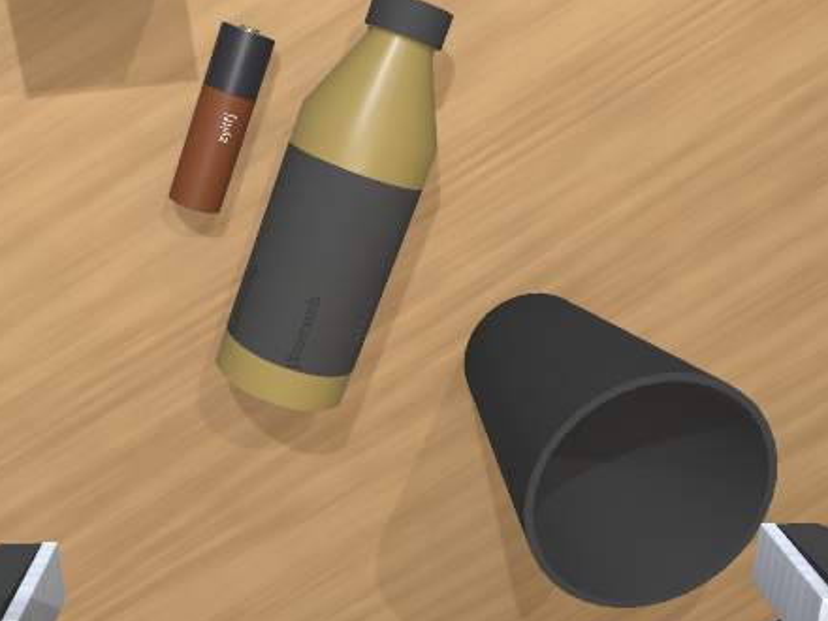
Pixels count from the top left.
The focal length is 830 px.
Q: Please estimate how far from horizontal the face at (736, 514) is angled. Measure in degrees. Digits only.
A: 83
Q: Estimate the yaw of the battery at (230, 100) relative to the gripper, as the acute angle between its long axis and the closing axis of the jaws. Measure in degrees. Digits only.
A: 69
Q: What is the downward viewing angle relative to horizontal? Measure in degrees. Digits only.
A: 65
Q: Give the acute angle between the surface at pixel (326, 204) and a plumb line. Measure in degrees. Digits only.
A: 66
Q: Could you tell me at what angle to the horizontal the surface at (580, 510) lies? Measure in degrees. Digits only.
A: 83
